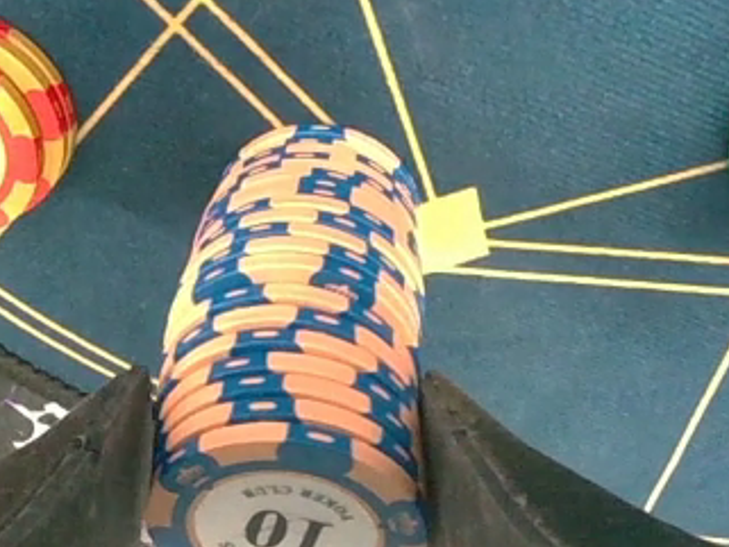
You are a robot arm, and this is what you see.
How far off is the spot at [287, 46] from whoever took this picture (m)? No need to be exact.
0.15 m
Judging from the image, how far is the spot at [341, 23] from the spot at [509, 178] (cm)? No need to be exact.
4 cm
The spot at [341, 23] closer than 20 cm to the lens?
Yep
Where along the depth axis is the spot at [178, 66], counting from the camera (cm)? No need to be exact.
16 cm
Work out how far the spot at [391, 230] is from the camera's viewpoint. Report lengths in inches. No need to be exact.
6 in
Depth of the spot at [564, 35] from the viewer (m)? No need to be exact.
0.15 m
